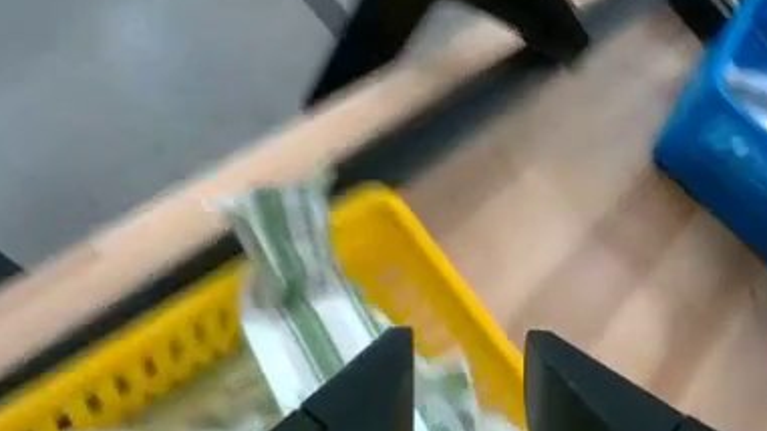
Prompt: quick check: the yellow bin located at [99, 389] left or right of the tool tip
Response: left

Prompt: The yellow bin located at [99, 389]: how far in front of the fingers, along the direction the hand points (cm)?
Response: 2.6cm

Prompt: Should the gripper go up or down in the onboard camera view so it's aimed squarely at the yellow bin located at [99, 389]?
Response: down

